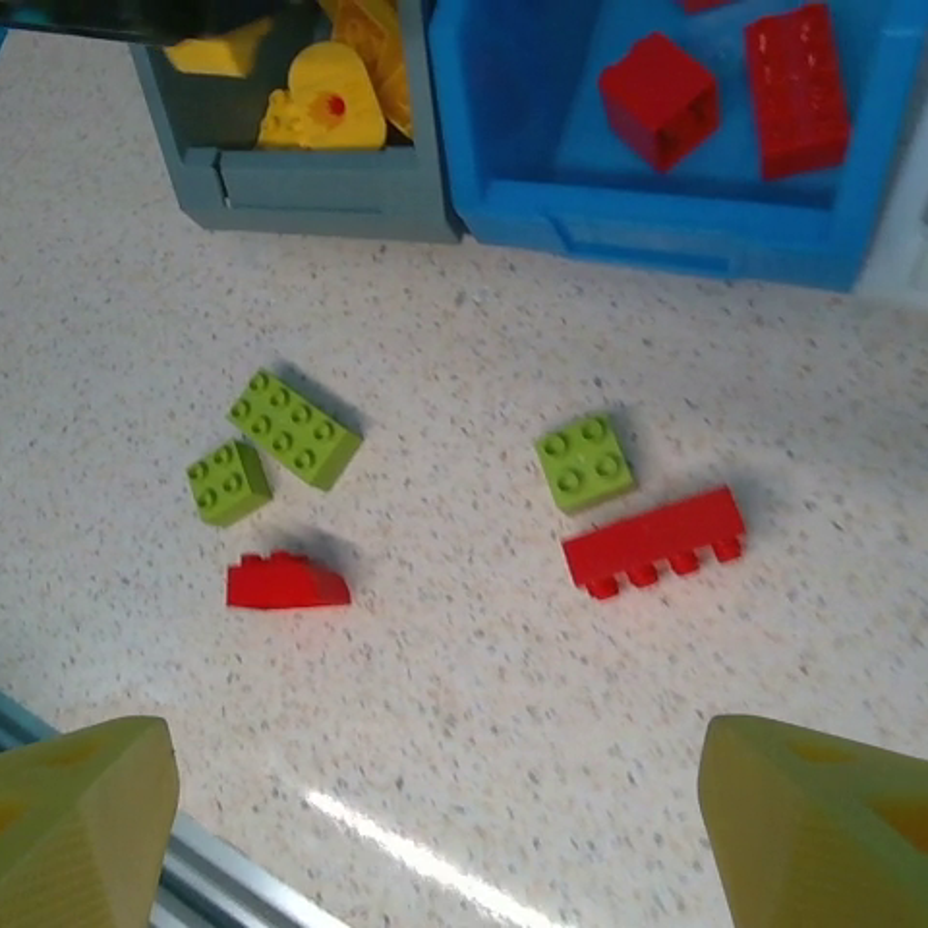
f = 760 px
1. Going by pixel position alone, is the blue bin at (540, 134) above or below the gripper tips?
above
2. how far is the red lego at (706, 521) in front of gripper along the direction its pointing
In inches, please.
~6.5 in
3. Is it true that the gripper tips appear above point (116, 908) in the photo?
yep
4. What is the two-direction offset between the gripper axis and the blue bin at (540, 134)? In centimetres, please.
4.9 cm right, 5.9 cm up
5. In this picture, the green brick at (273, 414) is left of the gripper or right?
left
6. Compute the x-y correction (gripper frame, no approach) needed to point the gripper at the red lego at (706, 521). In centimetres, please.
9.8 cm right, 6.3 cm down
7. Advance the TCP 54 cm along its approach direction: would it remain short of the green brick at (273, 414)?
nope
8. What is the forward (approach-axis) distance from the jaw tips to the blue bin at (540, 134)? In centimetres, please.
~30.0 cm
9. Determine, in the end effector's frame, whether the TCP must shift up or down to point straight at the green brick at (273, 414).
down
